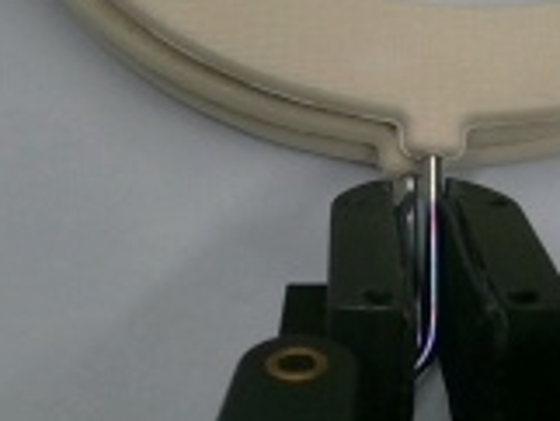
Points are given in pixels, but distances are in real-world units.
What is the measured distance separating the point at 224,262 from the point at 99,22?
0.137 ft

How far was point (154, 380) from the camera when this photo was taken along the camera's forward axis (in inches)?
4.24

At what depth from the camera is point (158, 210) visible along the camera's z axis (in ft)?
0.382

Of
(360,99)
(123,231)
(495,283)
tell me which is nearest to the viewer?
(495,283)

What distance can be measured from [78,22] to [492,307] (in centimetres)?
8.8

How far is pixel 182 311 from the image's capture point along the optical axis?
0.111 m

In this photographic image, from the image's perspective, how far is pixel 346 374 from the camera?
0.065 meters

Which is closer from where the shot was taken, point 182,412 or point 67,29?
point 182,412

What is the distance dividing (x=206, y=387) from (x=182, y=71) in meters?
0.044

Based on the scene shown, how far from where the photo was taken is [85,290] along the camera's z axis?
0.369 ft

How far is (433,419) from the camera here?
9.1 cm

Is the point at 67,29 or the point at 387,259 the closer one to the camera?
the point at 387,259

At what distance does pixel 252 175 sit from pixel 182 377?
0.032m

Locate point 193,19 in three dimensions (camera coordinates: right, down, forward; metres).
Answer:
(-0.011, -0.024, 0.097)

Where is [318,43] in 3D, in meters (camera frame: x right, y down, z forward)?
(0.005, -0.021, 0.096)

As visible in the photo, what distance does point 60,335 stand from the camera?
11.0cm

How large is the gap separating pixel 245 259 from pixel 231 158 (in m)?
0.017

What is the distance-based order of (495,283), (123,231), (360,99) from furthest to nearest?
1. (123,231)
2. (360,99)
3. (495,283)

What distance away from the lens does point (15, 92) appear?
0.407 ft

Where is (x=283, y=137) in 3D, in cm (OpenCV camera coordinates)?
(0.1, -1.1, 11.4)

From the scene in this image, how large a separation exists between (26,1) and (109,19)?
0.095 feet

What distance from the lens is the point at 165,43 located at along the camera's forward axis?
103 mm
